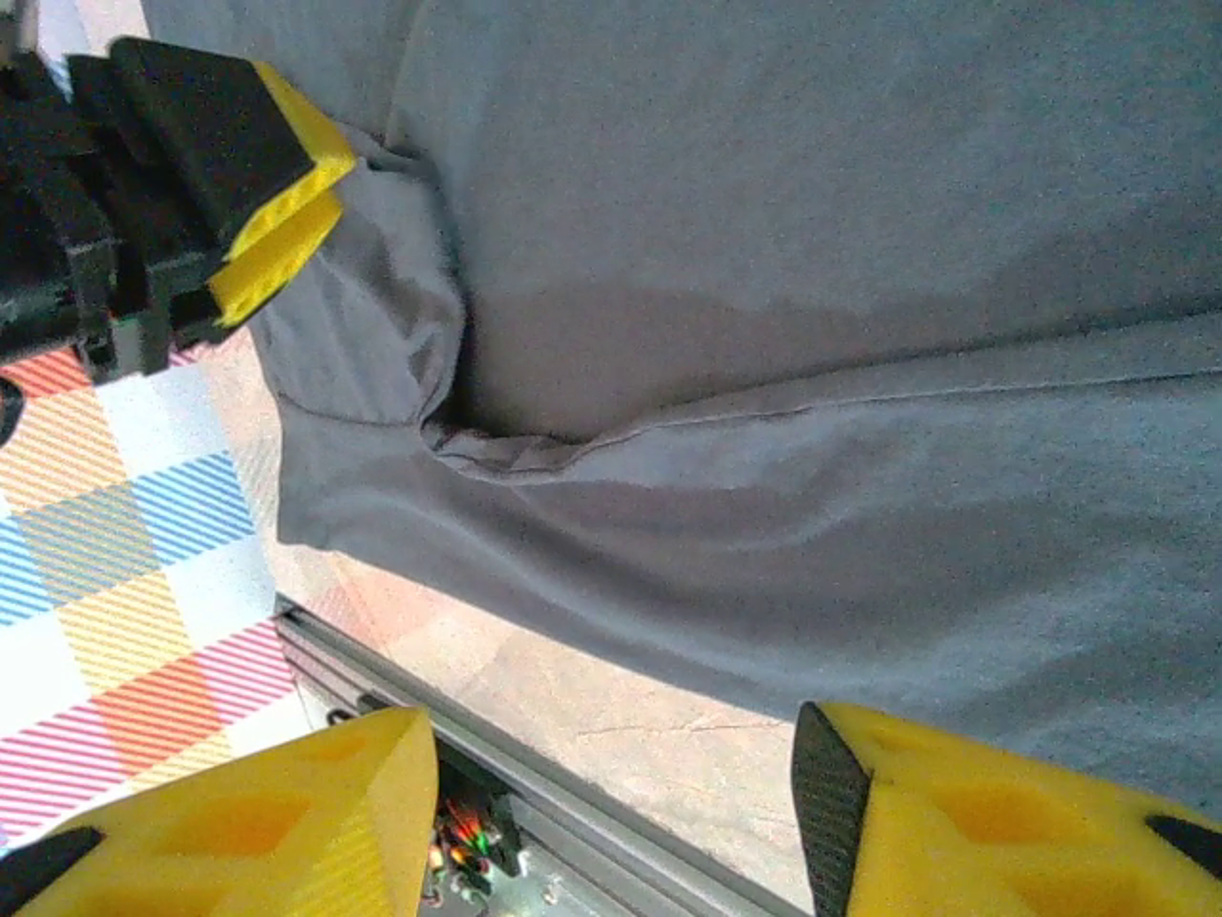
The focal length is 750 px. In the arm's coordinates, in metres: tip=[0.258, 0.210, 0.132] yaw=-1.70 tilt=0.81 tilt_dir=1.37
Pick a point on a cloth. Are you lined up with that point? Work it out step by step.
Cloth: at (757, 348)
Spot straight below the gripper: (998, 462)
Offset right in the image ≈ -0.067 m
Offset up in the image ≈ 0.013 m
Image right, in the arm's axes = (cos(yaw), sin(yaw)) = (cos(-1.70), sin(-1.70)) = (-0.129, -0.992)
Image up, in the arm's axes = (-sin(yaw), cos(yaw)) = (0.992, -0.129)
Move = offset right × image right + offset up × image up = -0.067 × (-0.129, -0.992) + 0.013 × (0.992, -0.129) = (0.022, 0.065) m
Goal = tip + move = (0.258, 0.210) + (0.022, 0.065) = (0.280, 0.275) m
Distance to move = √(0.022² + 0.065²) = 0.069 m
Lined up (within 0.02 m)? 0.069 ≥ 0.02, so no
